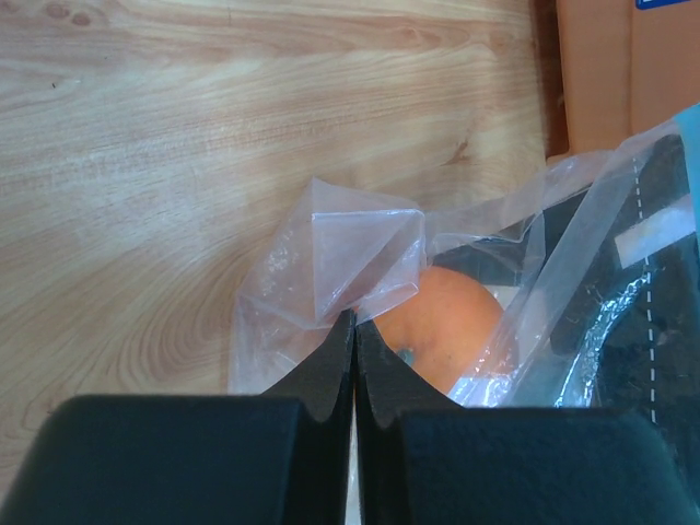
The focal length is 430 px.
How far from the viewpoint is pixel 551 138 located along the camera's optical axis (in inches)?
13.00

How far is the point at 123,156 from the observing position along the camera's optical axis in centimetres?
12.4

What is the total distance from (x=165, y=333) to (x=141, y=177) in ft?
0.167

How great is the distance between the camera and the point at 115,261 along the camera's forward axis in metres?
0.128

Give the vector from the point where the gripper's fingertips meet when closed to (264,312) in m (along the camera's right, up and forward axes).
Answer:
(-0.035, 0.002, 0.017)

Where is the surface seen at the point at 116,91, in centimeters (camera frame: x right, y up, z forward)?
(-6.9, 5.0, 12.1)

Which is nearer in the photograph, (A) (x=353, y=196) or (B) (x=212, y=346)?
(B) (x=212, y=346)

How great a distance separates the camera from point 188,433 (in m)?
0.032

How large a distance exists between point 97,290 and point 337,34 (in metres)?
0.131

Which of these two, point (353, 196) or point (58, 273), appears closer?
point (58, 273)

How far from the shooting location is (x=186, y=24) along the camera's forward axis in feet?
0.429

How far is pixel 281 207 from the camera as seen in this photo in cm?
16.7

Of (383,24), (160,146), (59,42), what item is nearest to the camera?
(59,42)

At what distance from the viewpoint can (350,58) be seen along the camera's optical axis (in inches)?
7.03

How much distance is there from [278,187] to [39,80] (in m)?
0.078

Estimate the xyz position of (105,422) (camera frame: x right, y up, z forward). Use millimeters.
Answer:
(-19, -12, 32)

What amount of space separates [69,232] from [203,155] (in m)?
0.046

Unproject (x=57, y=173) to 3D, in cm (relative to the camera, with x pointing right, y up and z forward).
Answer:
(-8.1, 2.5, 11.4)

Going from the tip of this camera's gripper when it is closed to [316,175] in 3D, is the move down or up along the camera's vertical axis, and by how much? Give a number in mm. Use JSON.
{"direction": "up", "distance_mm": 58}

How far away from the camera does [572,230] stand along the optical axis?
180 millimetres

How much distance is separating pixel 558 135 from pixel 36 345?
0.353 meters

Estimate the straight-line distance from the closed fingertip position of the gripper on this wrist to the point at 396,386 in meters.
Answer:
0.064

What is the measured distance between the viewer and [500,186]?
0.947 feet

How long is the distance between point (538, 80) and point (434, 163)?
13.6cm

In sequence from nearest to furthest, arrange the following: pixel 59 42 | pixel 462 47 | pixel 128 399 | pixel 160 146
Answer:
1. pixel 128 399
2. pixel 59 42
3. pixel 160 146
4. pixel 462 47

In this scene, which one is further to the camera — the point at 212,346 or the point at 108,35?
the point at 212,346

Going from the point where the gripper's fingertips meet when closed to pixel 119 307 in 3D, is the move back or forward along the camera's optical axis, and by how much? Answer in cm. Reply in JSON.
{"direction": "back", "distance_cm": 1.8}
